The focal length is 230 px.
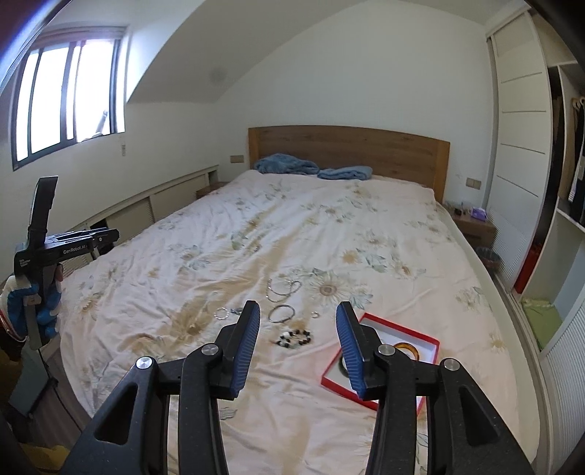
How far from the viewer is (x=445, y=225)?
1079 mm

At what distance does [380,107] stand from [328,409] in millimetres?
2041

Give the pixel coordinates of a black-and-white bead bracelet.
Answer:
(294,337)

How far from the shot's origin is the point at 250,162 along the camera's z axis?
211.7 cm

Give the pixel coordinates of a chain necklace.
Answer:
[283,288]

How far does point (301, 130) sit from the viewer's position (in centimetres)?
182.6

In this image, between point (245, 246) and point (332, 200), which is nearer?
point (245, 246)

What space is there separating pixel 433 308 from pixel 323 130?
1.729 m

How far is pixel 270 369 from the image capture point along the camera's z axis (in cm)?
42.7

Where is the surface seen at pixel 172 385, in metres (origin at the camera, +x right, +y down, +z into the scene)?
(-0.046, 0.050, 0.063)

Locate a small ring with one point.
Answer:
(315,314)

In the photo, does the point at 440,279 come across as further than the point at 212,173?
No

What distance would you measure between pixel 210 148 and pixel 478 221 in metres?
2.677

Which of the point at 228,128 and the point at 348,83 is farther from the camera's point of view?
the point at 228,128

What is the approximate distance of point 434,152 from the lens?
153.6 centimetres

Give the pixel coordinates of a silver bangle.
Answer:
(281, 313)

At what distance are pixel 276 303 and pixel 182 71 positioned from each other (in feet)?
6.389

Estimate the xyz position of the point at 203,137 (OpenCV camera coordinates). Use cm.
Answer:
(-97.6, -115.8, 198.7)

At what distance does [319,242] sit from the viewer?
2.922ft

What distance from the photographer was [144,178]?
1.443 m

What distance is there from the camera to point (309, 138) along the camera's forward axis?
6.021 feet
